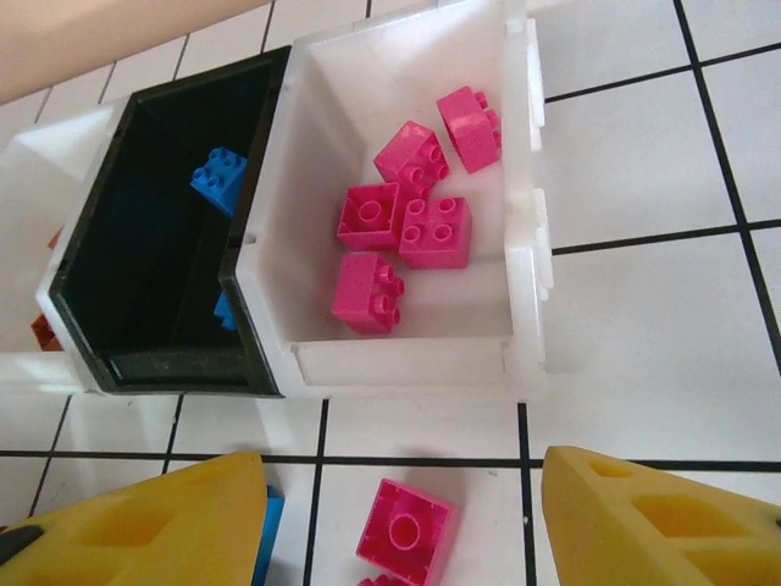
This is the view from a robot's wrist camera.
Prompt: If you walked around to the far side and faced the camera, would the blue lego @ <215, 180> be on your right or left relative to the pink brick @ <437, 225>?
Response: right

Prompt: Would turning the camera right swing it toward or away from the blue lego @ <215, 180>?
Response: away from

